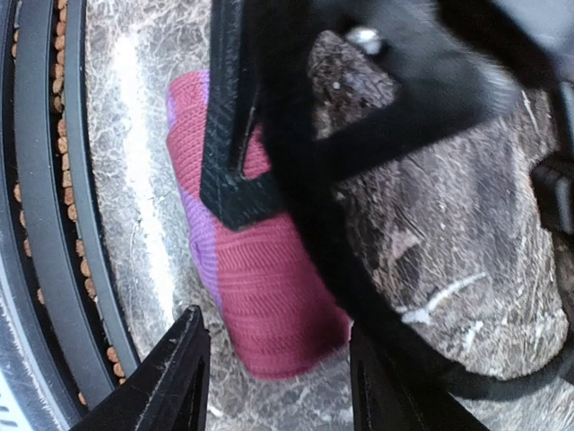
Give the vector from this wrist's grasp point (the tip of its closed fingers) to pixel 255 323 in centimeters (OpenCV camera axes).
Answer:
(-0.8, 0.1, 0.4)

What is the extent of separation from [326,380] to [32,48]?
21.1 centimetres

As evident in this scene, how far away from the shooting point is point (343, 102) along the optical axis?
0.121 metres

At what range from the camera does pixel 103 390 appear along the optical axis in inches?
4.52

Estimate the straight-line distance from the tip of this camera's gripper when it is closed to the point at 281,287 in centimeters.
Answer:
1.1

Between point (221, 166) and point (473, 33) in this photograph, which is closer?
point (473, 33)

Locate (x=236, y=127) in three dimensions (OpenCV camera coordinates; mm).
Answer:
(-10, -20, 69)

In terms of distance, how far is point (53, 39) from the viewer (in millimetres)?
101

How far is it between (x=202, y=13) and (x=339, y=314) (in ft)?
0.426

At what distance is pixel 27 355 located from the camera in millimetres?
105

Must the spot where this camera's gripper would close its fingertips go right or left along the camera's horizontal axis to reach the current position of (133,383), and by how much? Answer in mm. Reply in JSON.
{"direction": "left", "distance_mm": 28}

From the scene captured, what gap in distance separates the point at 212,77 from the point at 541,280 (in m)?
0.222

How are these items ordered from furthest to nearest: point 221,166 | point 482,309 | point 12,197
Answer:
point 482,309
point 12,197
point 221,166

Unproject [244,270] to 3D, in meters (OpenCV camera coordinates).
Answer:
(-0.009, 0.015, 0.085)

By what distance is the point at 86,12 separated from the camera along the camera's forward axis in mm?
101

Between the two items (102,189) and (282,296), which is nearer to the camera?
(282,296)

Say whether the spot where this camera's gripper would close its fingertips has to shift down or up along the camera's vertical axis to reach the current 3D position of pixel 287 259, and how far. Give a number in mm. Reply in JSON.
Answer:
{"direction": "up", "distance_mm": 18}

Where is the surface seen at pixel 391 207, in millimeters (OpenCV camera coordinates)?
(49, -4, 128)

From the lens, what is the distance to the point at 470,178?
0.134 m

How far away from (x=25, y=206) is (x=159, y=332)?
82 mm

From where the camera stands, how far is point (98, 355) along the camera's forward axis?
0.114m

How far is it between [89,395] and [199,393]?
0.312ft

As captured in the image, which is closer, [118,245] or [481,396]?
[118,245]

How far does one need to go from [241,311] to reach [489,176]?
0.141m

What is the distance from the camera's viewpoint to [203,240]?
9.1 cm

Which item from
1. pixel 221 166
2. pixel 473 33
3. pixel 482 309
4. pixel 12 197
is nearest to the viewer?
pixel 473 33

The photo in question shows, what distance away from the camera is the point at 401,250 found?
0.130 meters
